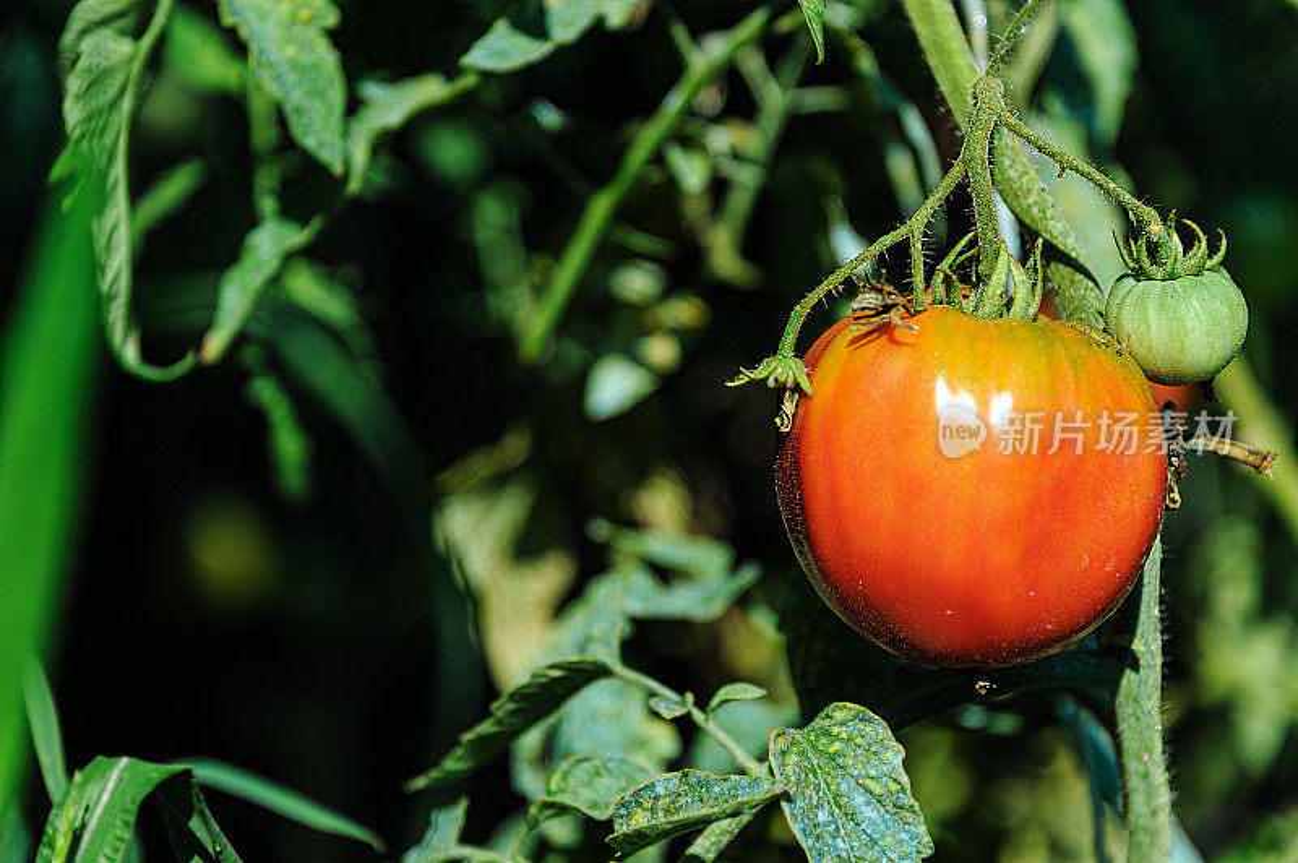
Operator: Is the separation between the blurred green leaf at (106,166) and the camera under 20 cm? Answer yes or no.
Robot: no
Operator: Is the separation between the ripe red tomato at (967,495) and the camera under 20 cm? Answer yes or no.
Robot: no
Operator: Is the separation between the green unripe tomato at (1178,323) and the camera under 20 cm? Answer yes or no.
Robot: no
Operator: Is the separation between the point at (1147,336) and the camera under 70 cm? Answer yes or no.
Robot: yes
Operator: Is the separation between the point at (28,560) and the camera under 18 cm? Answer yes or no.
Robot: no
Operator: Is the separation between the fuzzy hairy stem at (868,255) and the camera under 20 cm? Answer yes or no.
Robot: no
